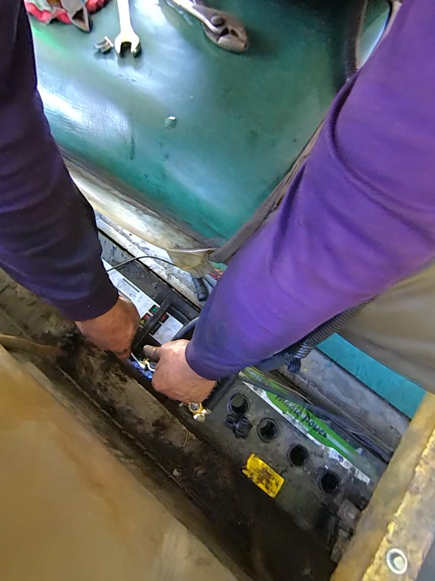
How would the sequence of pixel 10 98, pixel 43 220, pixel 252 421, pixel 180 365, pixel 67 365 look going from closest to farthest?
pixel 10 98 → pixel 43 220 → pixel 180 365 → pixel 252 421 → pixel 67 365

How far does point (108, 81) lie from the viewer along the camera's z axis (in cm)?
26.1

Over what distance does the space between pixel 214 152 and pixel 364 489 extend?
1.762 feet

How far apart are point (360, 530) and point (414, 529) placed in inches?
2.01

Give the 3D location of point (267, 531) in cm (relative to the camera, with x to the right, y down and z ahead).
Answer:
(8.1, 39.0, 41.0)

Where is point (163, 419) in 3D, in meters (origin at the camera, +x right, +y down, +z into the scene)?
(-0.105, 0.251, 0.493)

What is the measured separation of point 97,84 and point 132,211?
0.421 feet

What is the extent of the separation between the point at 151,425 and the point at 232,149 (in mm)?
490

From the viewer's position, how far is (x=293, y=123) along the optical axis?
24.4cm

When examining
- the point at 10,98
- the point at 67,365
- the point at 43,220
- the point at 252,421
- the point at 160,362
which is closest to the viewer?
the point at 10,98

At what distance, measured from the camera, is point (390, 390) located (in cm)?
51.4

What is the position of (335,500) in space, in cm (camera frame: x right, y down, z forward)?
(18.6, 33.2, 39.8)

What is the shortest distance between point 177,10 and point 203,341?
37.6 cm

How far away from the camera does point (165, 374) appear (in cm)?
37.2

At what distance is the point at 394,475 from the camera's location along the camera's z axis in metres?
0.276

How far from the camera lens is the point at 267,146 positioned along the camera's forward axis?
0.789ft

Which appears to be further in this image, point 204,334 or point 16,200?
point 204,334

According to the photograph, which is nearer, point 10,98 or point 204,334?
point 10,98

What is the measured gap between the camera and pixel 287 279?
17.5cm

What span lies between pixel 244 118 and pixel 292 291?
0.601 feet

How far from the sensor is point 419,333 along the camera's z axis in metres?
0.220

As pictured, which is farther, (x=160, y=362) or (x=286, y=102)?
(x=160, y=362)

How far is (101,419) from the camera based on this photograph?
1.527 feet
